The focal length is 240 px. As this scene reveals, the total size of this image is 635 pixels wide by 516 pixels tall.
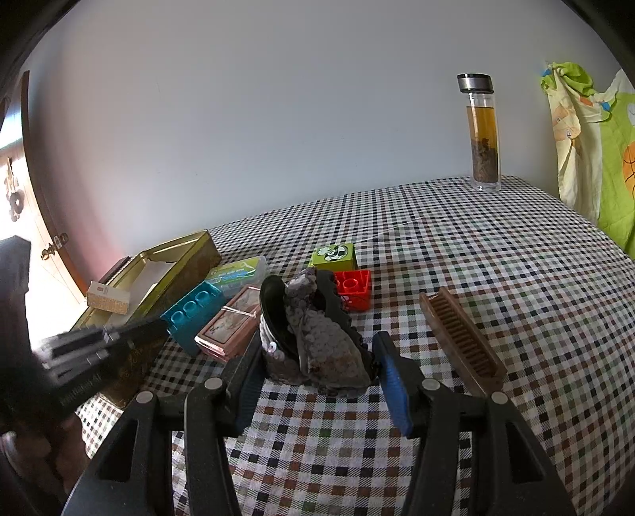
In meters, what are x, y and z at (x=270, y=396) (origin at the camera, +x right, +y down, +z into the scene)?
(-0.034, 0.086, 0.153)

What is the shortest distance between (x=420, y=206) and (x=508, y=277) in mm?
197

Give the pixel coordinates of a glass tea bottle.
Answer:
[482,134]

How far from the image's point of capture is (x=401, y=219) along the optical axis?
32.3cm

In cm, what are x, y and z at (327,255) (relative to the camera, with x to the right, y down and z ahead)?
(0.7, -1.7, 23.0)

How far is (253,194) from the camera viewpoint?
49.7cm

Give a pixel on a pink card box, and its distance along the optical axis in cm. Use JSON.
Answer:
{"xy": [232, 316], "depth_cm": 17.8}

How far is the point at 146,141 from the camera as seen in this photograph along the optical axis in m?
0.425

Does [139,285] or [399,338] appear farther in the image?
[139,285]

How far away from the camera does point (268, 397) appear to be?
15.2cm

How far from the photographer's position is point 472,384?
111 mm

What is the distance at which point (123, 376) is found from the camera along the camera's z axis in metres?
0.162

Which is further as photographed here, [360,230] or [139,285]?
[139,285]

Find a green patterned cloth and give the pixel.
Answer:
[595, 151]

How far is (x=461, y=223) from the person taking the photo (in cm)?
27.7

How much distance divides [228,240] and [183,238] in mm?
86

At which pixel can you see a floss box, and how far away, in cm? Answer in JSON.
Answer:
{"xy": [238, 273], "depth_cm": 25.7}

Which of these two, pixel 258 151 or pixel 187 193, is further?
pixel 187 193

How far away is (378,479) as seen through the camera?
9.1cm

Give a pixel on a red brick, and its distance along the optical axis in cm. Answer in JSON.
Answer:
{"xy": [353, 287], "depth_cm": 19.7}

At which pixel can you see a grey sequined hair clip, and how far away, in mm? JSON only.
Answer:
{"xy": [317, 329], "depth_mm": 100}

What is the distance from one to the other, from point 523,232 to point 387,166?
0.950 ft

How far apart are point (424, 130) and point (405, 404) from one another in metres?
0.479
